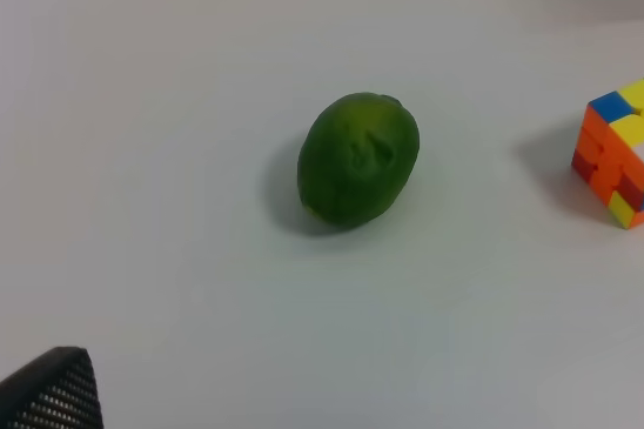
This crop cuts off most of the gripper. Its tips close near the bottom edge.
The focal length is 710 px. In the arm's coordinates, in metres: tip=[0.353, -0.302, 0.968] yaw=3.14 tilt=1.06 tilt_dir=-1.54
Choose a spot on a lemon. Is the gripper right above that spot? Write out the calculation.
Lemon: at (357, 159)
Where the gripper would land: below the image
Gap right in the image ≈ -0.014 m
Gap up in the image ≈ 0.167 m
Image right, in the arm's axes = (cos(yaw), sin(yaw)) = (cos(3.14), sin(3.14)) = (-1.000, 0.002)
Image up, in the arm's axes = (-sin(yaw), cos(yaw)) = (-0.002, -1.000)
Move = gap right × image right + gap up × image up = -0.014 × (-1.000, 0.002) + 0.167 × (-0.002, -1.000) = (0.014, -0.167) m
Target = tip + move = (0.353, -0.302) + (0.014, -0.167) = (0.367, -0.469) m
Length of the move = √(0.014² + (-0.167)²) = 0.168 m
Lined up (within 0.02 m)? 0.168 ≥ 0.02, so no
